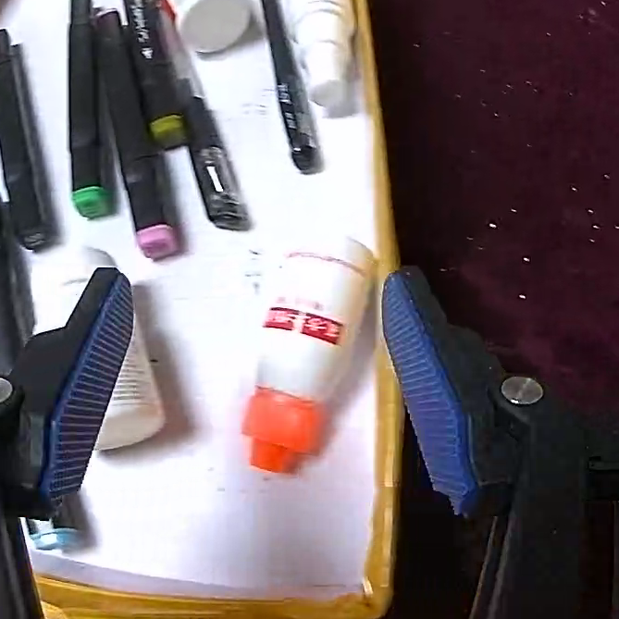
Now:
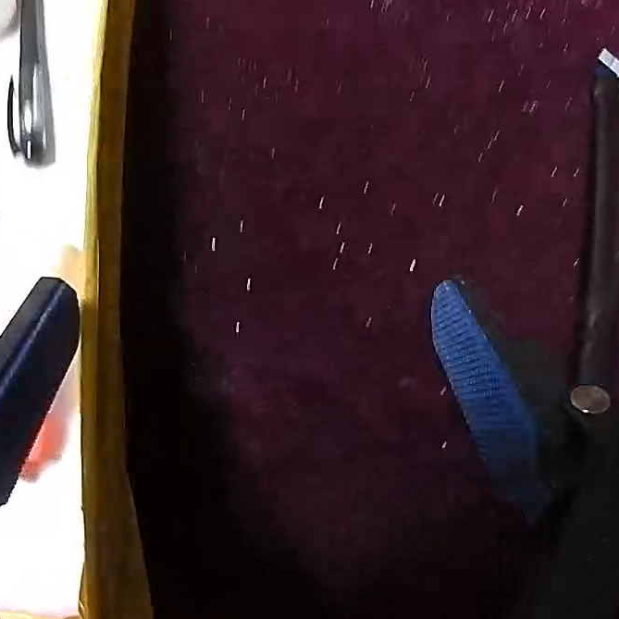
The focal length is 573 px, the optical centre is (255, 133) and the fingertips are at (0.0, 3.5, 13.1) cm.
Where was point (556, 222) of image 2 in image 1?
out of view
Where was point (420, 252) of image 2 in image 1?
out of view
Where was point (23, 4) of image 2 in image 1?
[265, 9]
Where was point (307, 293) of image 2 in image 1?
[570, 272]
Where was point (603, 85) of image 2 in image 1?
out of view
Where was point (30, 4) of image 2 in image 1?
[273, 10]
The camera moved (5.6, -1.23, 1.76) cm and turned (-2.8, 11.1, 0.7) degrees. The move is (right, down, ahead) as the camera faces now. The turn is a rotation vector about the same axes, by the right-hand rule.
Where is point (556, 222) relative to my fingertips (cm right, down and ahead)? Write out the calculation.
Match in image 1: out of view, so can't triangulate
Depth by eye ≈ 18.5 cm
Right of the camera ≈ 10.9 cm
Down from the camera ≈ 3.2 cm
From the fingertips = (right, down, depth) − fingertips = (10.9, 3.2, 18.5) − (0.0, 3.5, 13.1) = (10.9, -0.3, 5.4) cm
Between the fingers? no
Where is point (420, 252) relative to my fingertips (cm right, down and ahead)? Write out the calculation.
Match in image 1: out of view, so can't triangulate
Depth by eye ≈ 18.0 cm
Right of the camera ≈ 5.4 cm
Down from the camera ≈ 3.9 cm
From the fingertips = (right, down, depth) − fingertips = (5.4, 3.9, 18.0) − (0.0, 3.5, 13.1) = (5.4, 0.4, 4.9) cm
Between the fingers? no
